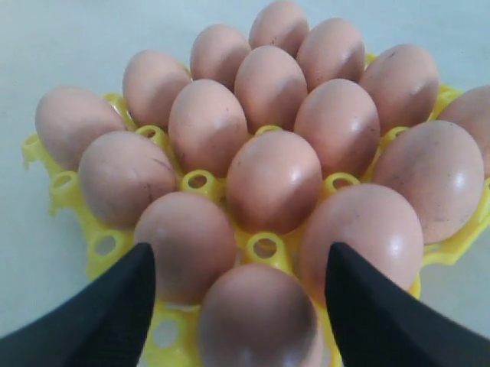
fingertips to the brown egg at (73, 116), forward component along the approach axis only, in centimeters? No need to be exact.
Approximately 9 centimeters.
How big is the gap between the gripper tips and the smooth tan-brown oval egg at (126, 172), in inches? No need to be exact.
That's about 3 inches.
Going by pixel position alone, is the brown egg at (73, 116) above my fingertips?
Yes.
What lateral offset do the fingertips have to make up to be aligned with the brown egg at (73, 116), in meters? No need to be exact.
Something like 0.09 meters left.
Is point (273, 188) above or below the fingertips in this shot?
In the shot, point (273, 188) is above the fingertips.
